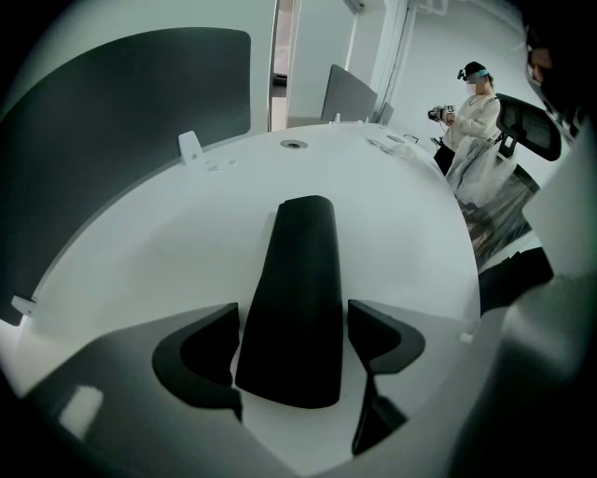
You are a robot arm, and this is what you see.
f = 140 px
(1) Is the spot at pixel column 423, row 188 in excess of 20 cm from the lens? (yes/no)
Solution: yes
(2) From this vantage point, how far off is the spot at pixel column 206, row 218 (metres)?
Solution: 0.150 m
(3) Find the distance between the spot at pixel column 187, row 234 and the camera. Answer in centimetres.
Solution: 13.4 cm
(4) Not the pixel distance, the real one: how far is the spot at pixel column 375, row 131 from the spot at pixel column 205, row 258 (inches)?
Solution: 41.0 in
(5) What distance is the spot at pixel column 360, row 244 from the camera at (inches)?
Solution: 6.0 in
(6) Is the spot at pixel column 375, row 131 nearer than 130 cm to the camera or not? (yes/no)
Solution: yes
